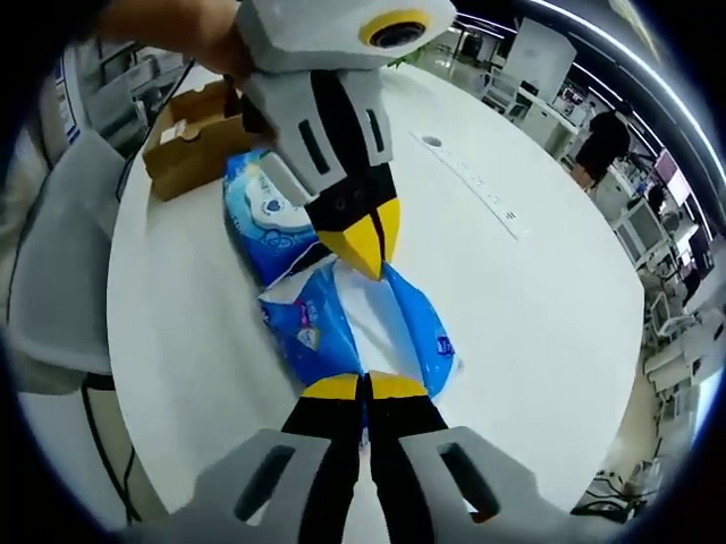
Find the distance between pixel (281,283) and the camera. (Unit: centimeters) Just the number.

16.5

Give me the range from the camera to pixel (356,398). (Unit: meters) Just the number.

0.082

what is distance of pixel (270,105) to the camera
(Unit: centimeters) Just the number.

7.4

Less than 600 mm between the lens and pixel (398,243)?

yes

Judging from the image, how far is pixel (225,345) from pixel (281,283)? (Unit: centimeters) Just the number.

8.9

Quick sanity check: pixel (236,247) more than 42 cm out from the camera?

no

